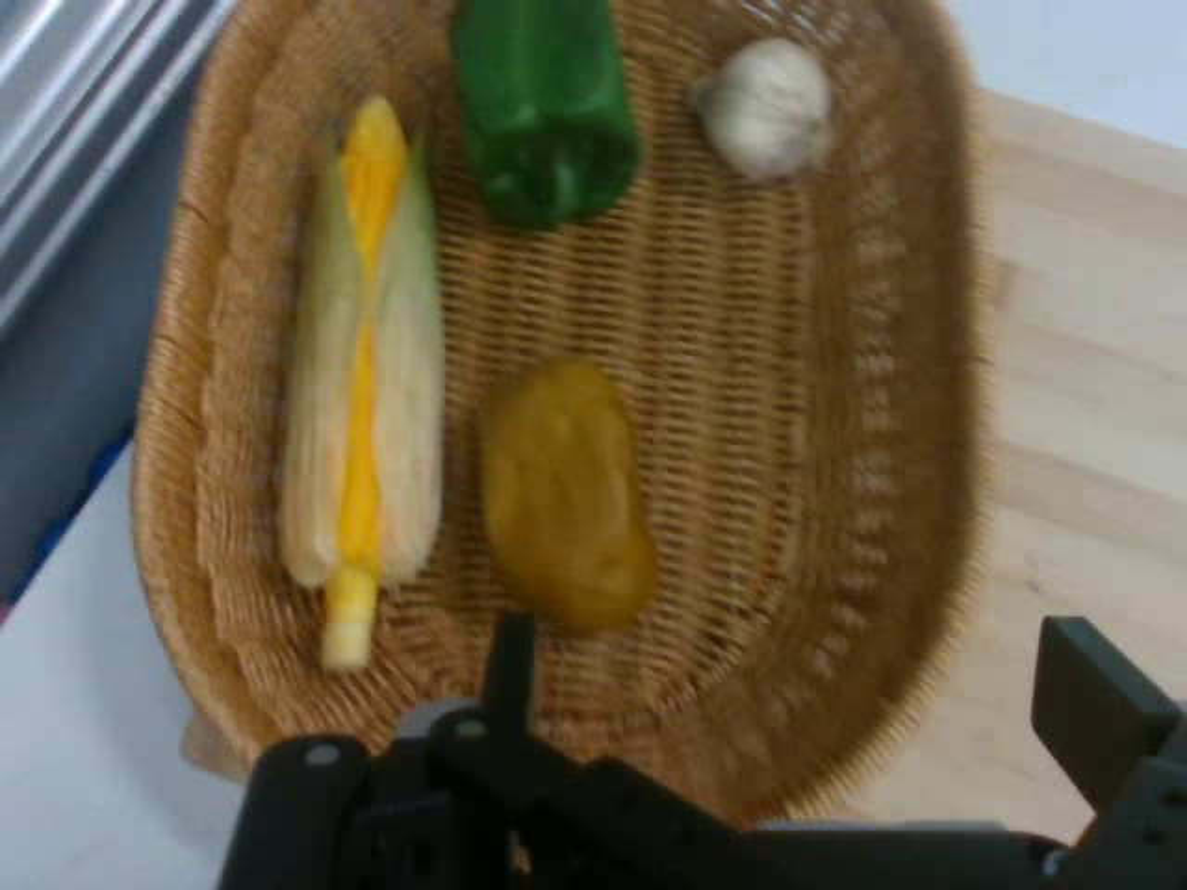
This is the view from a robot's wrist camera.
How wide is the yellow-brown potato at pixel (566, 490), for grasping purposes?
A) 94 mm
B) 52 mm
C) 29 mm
B) 52 mm
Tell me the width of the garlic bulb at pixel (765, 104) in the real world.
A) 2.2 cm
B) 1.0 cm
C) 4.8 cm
C) 4.8 cm
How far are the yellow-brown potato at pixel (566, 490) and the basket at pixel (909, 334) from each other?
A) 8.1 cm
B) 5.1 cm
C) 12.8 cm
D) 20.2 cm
C) 12.8 cm
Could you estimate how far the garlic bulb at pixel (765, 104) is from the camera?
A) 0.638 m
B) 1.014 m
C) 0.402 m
C) 0.402 m
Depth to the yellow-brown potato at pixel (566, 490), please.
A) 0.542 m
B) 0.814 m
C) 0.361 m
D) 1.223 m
C) 0.361 m
